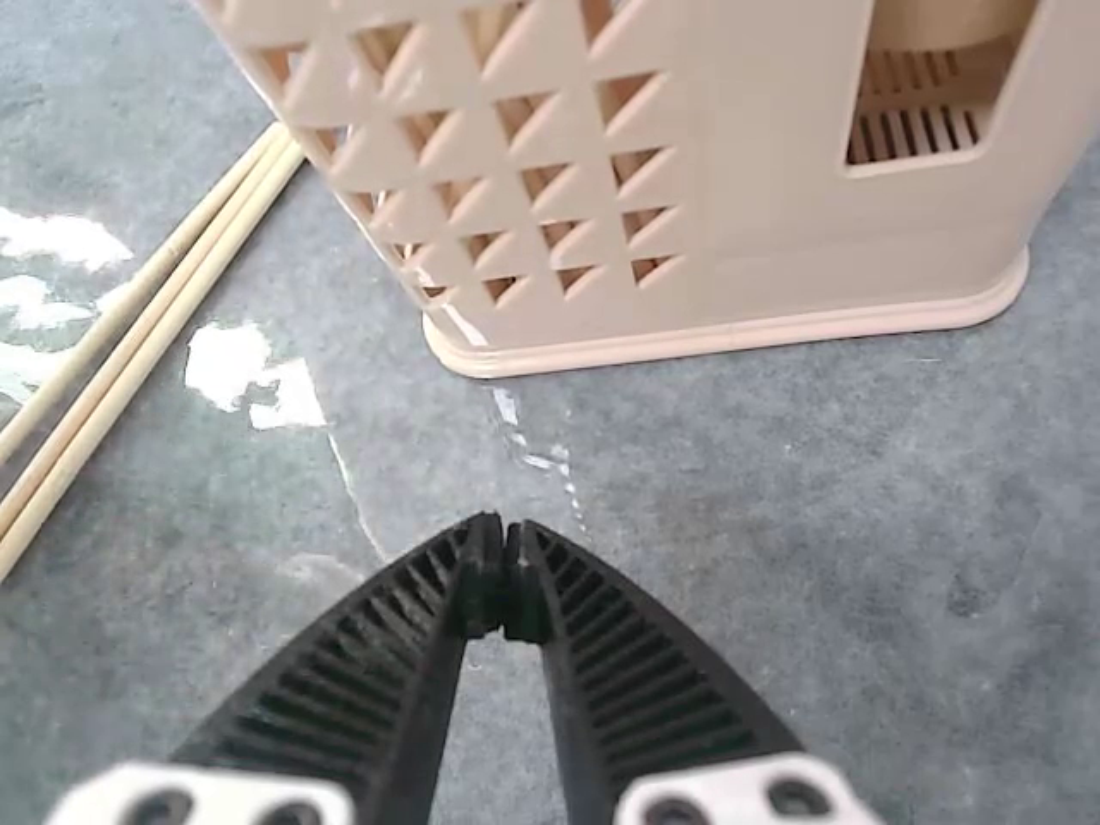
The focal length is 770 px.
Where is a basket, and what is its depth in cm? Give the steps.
Location: (774, 226)
Opposite edges: (334, 189), (1057, 189)
Size in pixels = 1057 - 334 = 723 px
Actual size ~ 13.0 cm
Depth = focal length * actual size / size in pixels = 770 * 13.0 / 723 = 13.8 cm
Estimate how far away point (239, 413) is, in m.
0.208
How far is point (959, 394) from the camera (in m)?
0.173
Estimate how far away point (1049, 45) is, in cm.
11.1
